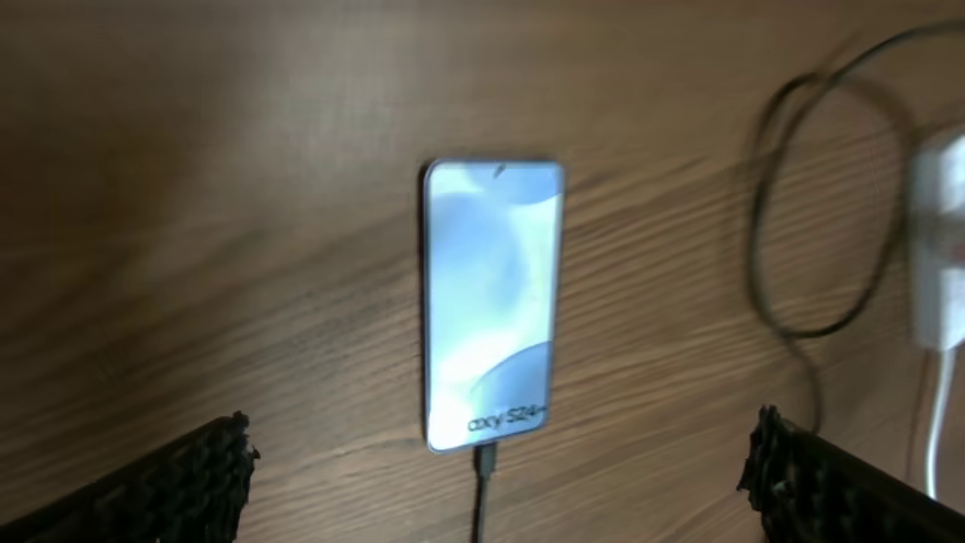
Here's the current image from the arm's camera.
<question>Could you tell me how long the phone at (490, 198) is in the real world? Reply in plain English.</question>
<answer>I'd say 15.6 cm.</answer>
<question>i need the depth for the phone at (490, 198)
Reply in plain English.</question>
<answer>That's 24.3 cm.</answer>
